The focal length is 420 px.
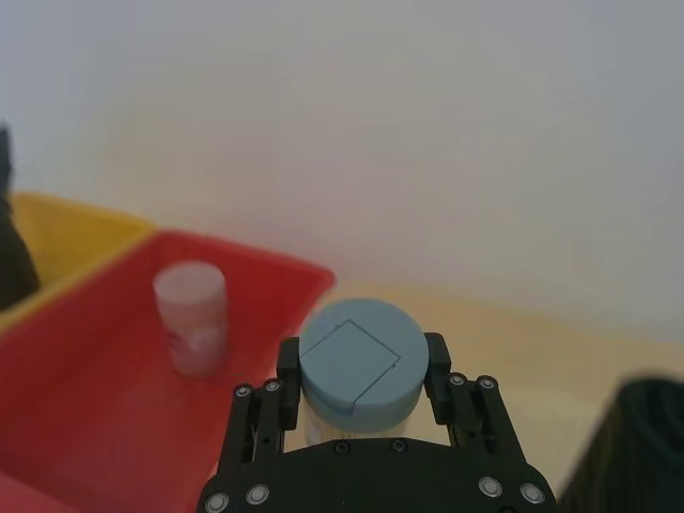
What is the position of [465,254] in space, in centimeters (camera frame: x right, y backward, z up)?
(11.5, -39.9, 0.2)

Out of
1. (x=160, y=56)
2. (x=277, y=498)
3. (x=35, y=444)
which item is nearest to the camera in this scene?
(x=277, y=498)

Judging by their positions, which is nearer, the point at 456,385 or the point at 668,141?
the point at 456,385

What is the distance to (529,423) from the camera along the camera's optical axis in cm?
33.7

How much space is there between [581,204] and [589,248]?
0.044 m

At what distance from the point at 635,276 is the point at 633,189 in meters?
0.085

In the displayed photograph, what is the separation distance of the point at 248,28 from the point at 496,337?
1.161 ft

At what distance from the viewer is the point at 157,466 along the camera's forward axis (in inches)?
11.28

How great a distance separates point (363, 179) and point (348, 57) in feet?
0.340

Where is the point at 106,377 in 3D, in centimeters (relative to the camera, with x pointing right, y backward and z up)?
(-19.1, -33.5, -9.8)

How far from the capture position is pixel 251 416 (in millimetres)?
142

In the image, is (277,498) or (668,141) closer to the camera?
(277,498)

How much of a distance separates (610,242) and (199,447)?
365 mm

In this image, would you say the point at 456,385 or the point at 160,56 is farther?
the point at 160,56

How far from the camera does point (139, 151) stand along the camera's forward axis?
18.45 inches

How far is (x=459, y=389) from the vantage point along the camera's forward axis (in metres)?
0.147

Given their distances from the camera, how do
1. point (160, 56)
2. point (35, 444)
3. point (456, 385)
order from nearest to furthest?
point (456, 385), point (35, 444), point (160, 56)

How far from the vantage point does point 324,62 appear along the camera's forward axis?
35.0 cm

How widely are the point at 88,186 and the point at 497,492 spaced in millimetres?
570

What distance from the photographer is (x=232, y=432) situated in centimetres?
13.3

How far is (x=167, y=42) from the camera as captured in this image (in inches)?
15.59

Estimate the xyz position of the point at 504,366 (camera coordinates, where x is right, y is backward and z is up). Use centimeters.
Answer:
(14.0, -36.5, -9.5)

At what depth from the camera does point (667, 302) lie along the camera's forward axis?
36.7 cm
